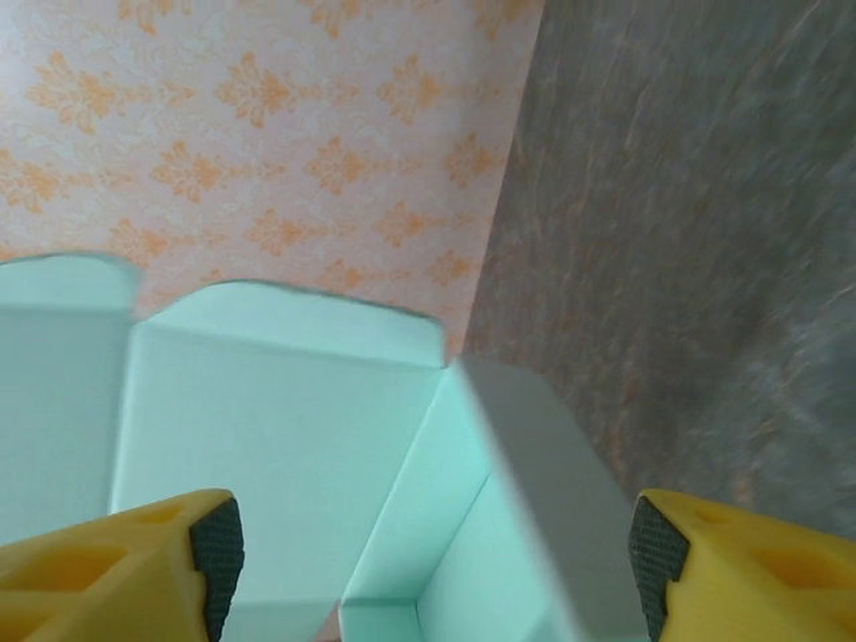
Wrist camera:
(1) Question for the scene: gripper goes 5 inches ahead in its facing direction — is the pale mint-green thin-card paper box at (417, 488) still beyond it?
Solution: no
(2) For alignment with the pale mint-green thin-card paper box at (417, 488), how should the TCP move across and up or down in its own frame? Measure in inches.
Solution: Move 0.3 inches to the left and 3.3 inches down.
